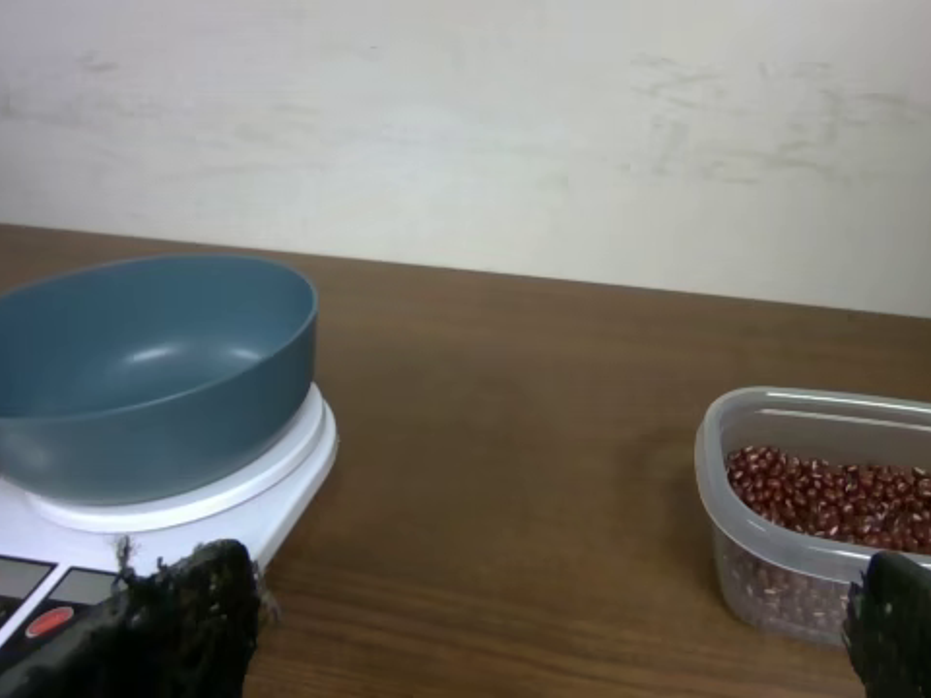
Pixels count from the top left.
To push the bowl at (130, 367) off the farther of the photo's left and right edges, which side of it do I poke, left or right? left
Pushing the scale at (32, 545) from its left side in the image, would it travel toward the middle or the edge of the photo? the middle
To centre the scale at (32, 545) in the next shot, should the wrist yaw left or right? left
